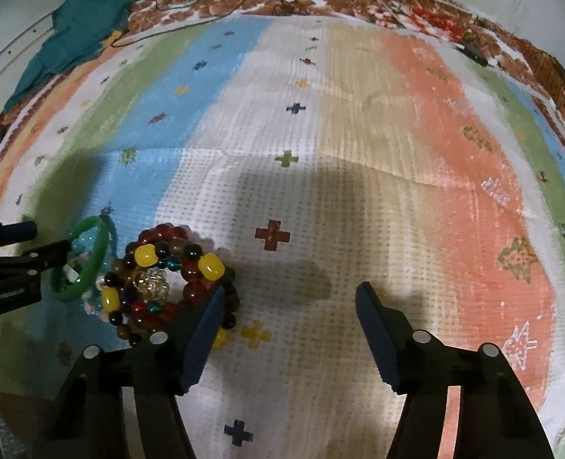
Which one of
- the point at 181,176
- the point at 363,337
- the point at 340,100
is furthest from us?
the point at 340,100

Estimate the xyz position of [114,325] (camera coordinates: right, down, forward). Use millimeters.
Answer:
(-102, 57, 118)

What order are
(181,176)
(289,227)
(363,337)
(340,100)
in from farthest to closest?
(340,100)
(181,176)
(289,227)
(363,337)

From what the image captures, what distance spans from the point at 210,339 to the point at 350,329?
2.83 inches

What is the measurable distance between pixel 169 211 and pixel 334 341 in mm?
131

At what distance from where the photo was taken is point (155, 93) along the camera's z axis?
239 millimetres

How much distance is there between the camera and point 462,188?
15.8 centimetres

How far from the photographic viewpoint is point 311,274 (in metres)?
0.136

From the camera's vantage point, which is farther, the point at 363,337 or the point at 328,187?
the point at 328,187

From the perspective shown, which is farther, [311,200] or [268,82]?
[268,82]

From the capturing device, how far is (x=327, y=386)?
0.353 feet

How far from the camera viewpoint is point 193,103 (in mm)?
218

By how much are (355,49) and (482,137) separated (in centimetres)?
21.2

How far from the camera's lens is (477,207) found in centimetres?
15.0

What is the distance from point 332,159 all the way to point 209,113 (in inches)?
4.81

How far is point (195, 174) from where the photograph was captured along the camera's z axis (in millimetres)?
171

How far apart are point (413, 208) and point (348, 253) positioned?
2.26 inches

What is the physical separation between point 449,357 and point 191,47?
1.484ft

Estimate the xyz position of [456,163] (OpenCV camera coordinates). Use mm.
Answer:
(147, -56, 170)

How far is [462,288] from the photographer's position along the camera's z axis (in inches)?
4.94

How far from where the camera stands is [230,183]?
0.165 m

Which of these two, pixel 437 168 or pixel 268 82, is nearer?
pixel 437 168

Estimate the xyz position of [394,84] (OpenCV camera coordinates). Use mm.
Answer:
(125, -166, 230)
